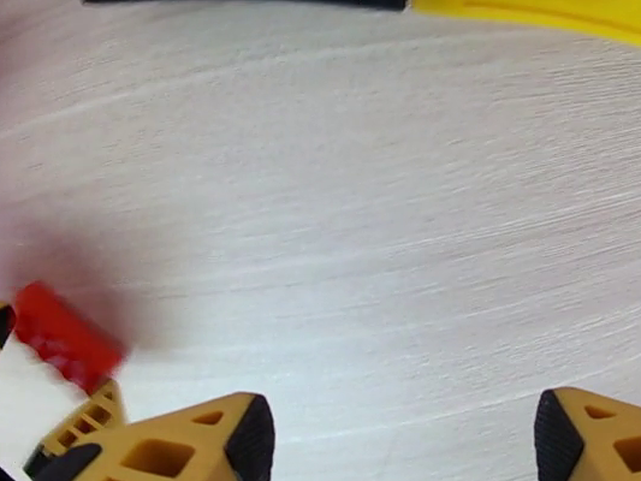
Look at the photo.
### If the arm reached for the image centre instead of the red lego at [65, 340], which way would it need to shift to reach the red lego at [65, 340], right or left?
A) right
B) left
B) left

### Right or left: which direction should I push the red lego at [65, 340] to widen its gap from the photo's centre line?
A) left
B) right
A) left

